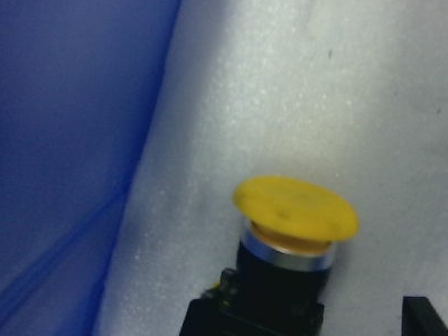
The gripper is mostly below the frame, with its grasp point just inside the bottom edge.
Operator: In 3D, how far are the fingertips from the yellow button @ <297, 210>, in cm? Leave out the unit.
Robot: 3.7
